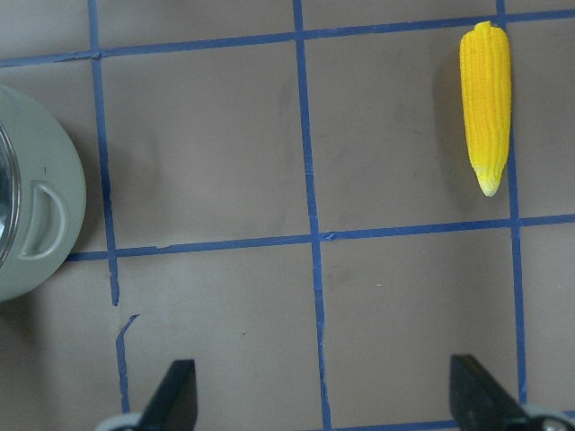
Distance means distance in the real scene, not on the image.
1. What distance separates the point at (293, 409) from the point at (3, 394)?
36.1 cm
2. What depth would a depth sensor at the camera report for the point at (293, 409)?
51.1 cm
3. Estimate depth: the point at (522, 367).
50.5 cm
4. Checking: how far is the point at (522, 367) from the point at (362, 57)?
41.9 cm
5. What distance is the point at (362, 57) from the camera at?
48.6 cm
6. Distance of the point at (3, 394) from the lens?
51.4 cm
